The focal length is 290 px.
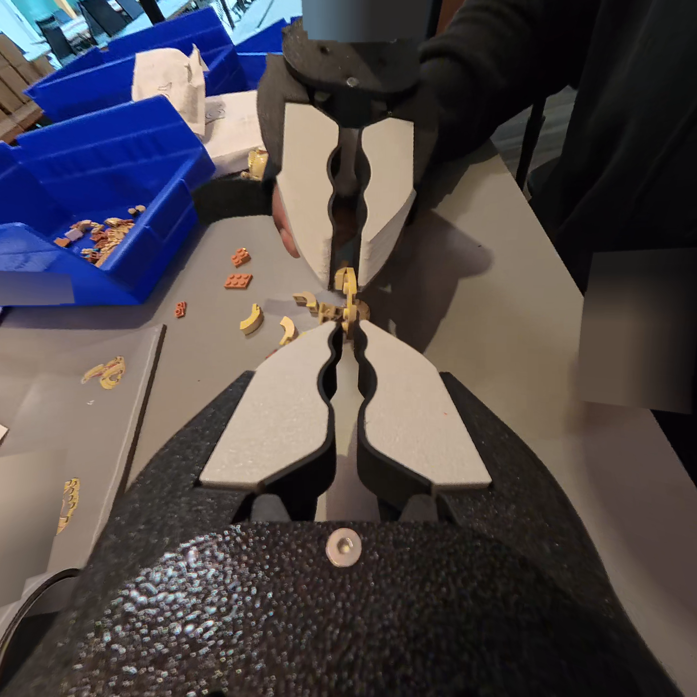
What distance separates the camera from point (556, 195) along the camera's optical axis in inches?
9.62

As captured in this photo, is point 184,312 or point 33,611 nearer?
point 33,611

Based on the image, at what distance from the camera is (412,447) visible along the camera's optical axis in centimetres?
7.1

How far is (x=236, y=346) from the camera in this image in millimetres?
235

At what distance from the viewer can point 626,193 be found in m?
0.171

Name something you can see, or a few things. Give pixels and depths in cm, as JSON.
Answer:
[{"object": "grey booklet", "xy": [56, 415], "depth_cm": 23.8}, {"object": "blue bin", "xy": [124, 170], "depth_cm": 37.6}, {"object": "grey table", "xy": [211, 264], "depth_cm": 30.3}]

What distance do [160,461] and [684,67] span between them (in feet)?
0.860

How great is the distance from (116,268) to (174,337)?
0.073m

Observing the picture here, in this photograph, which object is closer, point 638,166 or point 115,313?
point 638,166

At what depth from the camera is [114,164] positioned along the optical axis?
374 mm

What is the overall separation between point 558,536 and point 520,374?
13.3 centimetres

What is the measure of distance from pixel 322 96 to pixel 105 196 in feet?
1.435

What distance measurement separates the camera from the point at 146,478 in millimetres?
63

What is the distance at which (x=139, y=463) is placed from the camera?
0.200m

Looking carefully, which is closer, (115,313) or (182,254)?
(115,313)

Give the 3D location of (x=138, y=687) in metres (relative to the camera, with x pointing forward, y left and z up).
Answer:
(0.036, 0.026, -0.042)

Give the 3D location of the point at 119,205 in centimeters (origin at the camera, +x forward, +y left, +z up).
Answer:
(42.2, 33.1, 20.7)

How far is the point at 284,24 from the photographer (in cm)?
73.0
